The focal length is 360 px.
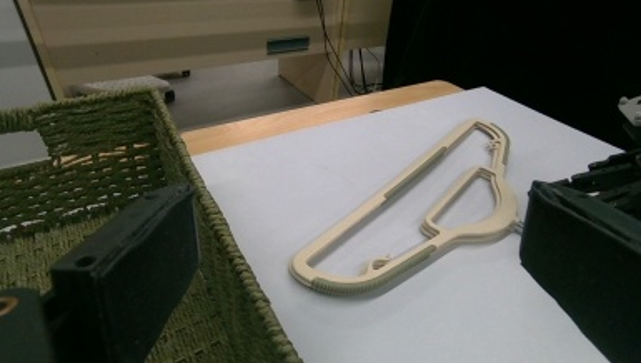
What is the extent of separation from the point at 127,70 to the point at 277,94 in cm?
86.4

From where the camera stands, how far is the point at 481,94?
68.1 centimetres

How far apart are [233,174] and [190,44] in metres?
1.160

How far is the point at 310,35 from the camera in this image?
161.6 centimetres

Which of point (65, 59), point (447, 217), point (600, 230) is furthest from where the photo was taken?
point (65, 59)

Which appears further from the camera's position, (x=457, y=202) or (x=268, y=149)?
(x=268, y=149)

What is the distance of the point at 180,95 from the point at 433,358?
6.383 feet

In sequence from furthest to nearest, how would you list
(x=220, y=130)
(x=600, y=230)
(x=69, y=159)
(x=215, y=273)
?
(x=220, y=130) > (x=69, y=159) > (x=215, y=273) > (x=600, y=230)

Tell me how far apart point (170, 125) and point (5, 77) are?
1.226 metres

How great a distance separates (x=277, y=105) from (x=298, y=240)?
5.413 feet

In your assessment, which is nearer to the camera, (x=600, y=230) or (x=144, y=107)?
(x=600, y=230)

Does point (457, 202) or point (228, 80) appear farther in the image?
point (228, 80)

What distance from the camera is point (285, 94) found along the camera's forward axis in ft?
6.730

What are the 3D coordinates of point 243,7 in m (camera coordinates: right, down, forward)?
(-0.300, -0.682, 1.401)

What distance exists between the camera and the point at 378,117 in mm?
569

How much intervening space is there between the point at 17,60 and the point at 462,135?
1.301 metres

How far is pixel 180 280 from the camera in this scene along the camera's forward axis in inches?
3.39

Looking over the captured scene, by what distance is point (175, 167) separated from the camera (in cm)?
26.9

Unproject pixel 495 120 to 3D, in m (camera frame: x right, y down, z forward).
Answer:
(0.290, -0.101, 0.595)

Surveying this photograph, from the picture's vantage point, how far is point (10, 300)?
5.8 cm

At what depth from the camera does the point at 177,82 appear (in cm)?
205.6

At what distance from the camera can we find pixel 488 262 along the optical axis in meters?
0.344

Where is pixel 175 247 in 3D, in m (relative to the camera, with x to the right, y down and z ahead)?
(-0.034, 0.015, 0.084)
